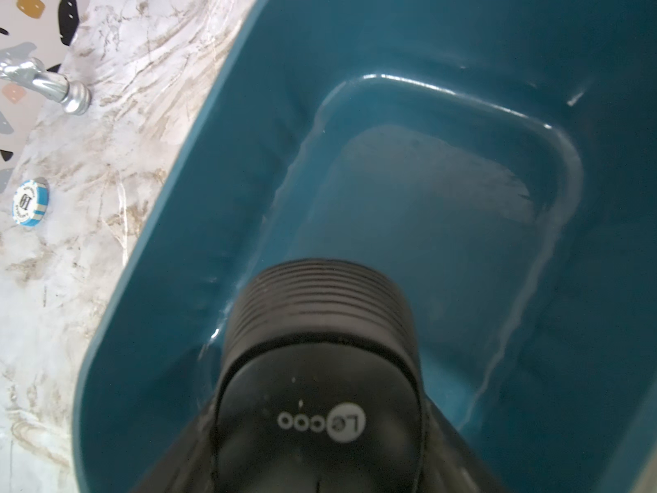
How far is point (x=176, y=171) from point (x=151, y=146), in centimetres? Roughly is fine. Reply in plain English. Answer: The distance from point (x=176, y=171) to point (x=151, y=146) is 13 centimetres.
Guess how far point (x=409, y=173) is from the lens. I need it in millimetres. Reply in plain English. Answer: The z-distance from the camera to point (x=409, y=173) is 146 millimetres.
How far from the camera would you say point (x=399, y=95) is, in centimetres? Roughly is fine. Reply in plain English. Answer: The distance from the camera to point (x=399, y=95) is 15 centimetres.
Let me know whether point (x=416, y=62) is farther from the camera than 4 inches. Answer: yes
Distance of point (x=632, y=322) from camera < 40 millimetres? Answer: no
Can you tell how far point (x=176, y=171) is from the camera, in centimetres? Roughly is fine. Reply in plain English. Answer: The distance from the camera to point (x=176, y=171) is 11 centimetres.
